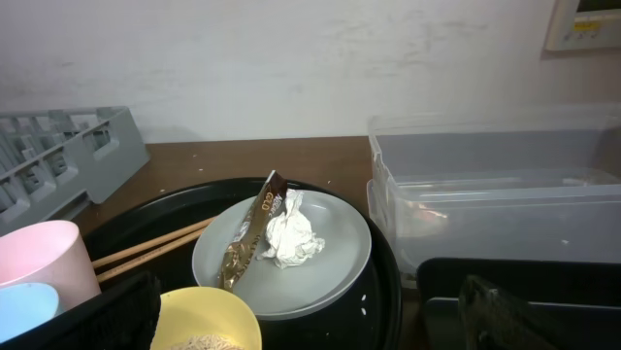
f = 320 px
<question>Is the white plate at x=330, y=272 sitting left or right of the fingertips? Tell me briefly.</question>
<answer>Should be right.</answer>
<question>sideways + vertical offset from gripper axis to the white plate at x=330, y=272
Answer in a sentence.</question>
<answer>Move the gripper 22 millimetres right and 150 millimetres down.</answer>
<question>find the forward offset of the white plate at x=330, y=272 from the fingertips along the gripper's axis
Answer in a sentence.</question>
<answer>I'd say 175 millimetres.</answer>
